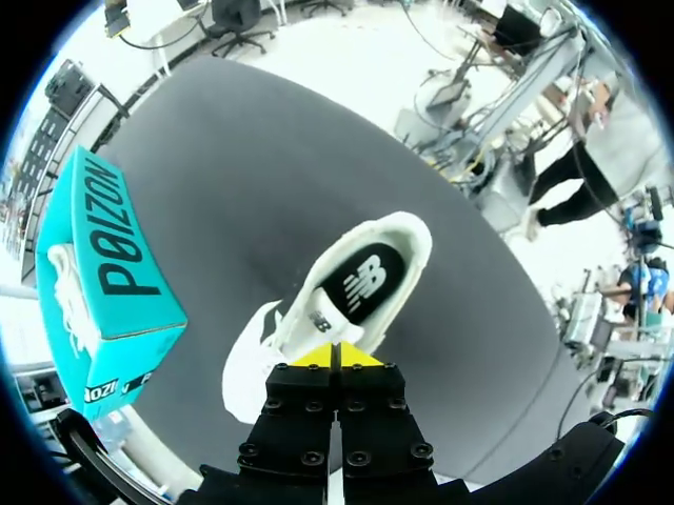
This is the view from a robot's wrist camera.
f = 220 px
Question: Which sits closer to the camera, the black insole at 363,279 or the spot at pixel 423,283, in this frame?
Answer: the black insole at 363,279

Question: Estimate how far from the lens the spot at pixel 252,307 is.
Answer: The camera is 10.2in from the spot at pixel 252,307.

Question: If I'm looking through this camera, how far away is the spot at pixel 365,311?
Answer: It's about 8.5in away.

Question: What's the camera depth reading for the spot at pixel 419,370?
Answer: It's roughly 9.9in from the lens.

Question: Which is more close to camera, the spot at pixel 158,337 or the spot at pixel 486,200?
Answer: Pretty sure it's the spot at pixel 158,337.

